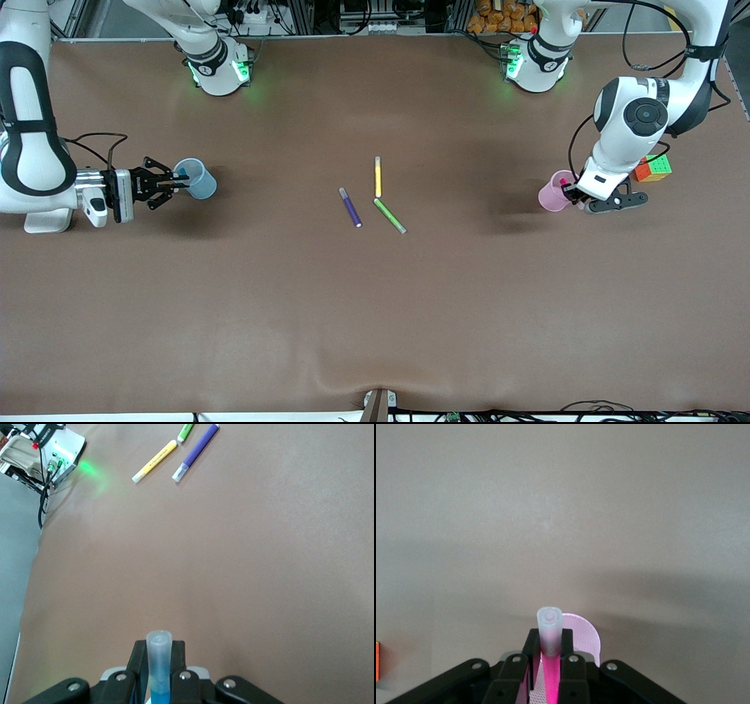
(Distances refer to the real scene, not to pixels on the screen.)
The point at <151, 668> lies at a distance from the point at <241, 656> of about 17 cm.
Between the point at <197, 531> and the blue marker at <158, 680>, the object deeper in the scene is the point at <197, 531>.
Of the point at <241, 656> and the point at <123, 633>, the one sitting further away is the point at <123, 633>.
